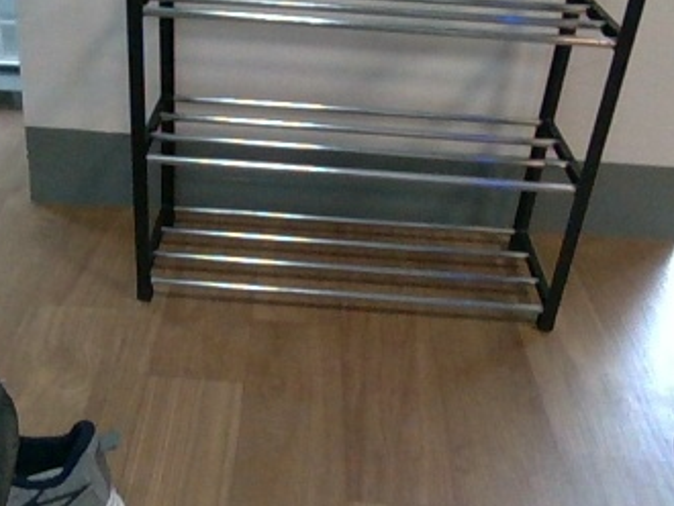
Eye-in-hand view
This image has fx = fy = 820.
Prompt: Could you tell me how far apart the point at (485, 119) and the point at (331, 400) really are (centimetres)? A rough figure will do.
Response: 52 cm

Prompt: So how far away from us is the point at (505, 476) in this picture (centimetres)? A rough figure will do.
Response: 77 cm

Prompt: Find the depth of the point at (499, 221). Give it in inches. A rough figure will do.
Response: 48 in

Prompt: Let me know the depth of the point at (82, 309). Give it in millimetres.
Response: 934 mm

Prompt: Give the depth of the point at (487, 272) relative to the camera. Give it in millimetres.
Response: 1080 mm

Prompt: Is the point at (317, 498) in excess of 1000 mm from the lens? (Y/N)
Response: N

